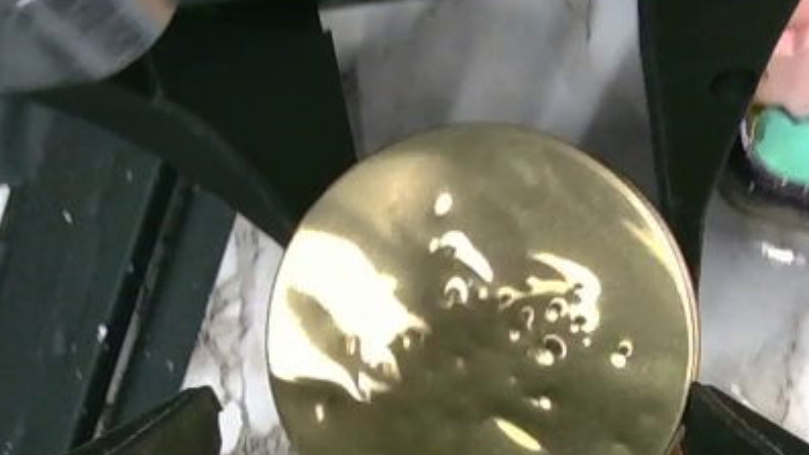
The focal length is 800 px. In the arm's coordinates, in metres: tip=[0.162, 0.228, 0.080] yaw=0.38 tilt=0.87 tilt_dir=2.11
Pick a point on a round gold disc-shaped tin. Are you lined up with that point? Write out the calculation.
Round gold disc-shaped tin: pixel (483, 323)
Spot straight below the gripper: (448, 406)
Gap right in the picture ≈ 0.007 m
Gap up in the picture ≈ 0.015 m
Picture right, in the arm's axes = (cos(yaw), sin(yaw)) = (cos(0.38), sin(0.38)) = (0.929, 0.371)
Picture up, in the arm's axes = (-sin(yaw), cos(yaw)) = (-0.371, 0.929)
Move = gap right * picture right + gap up * picture up = 0.007 * (0.929, 0.371) + 0.015 * (-0.371, 0.929) = (0.001, 0.017) m
New position = tip + move = (0.162, 0.228) + (0.001, 0.017) = (0.163, 0.245) m
Distance to move = sqrt(0.001^2 + 0.017^2) = 0.017 m
Lined up (within 0.02 m)? 0.017 < 0.02, so yes
